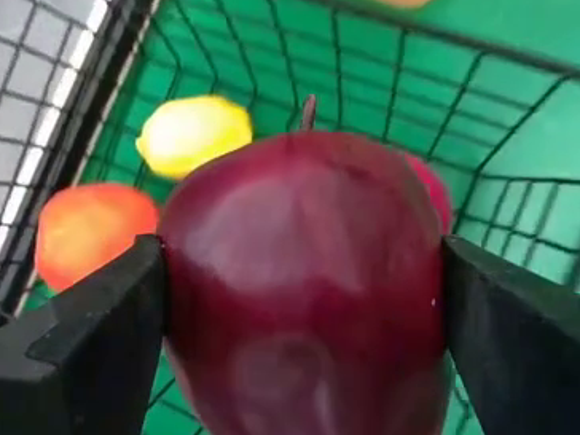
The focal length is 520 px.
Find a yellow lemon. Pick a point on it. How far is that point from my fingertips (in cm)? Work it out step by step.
Where the fingertips would meet: at (304, 259), depth ≈ 11.0 cm
Yellow lemon: at (196, 126), depth ≈ 28.9 cm
Ahead = object depth − fingertip depth = 28.9 − 11.0 = 17.9 cm
Right of the fingertips ≈ -4.3 cm
Down from the fingertips ≈ -4.3 cm
Straight-line distance = √(ahead² + right² + down²) = √(17.9² + (-4.3)² + (-4.3)²) = 18.9 cm
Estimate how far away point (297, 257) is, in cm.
8.9
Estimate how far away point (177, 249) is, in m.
0.099
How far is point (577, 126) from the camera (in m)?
0.281
